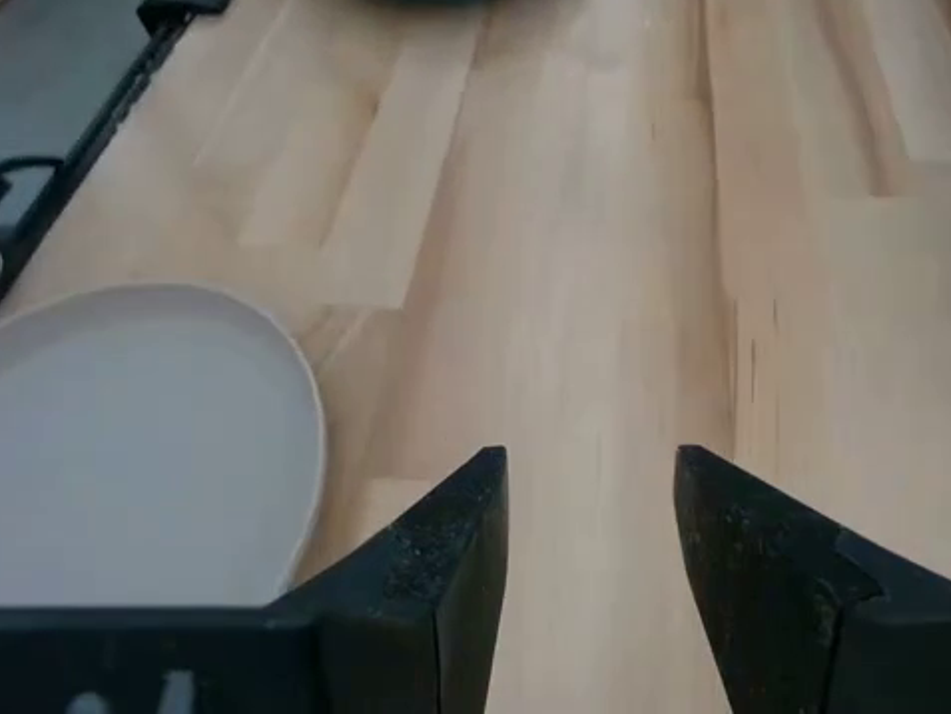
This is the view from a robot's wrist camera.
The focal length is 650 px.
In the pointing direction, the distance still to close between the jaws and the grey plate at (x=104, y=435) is 13 centimeters.
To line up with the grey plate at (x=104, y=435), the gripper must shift left.
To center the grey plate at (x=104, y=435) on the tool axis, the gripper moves 18 centimeters left and 6 centimeters down.
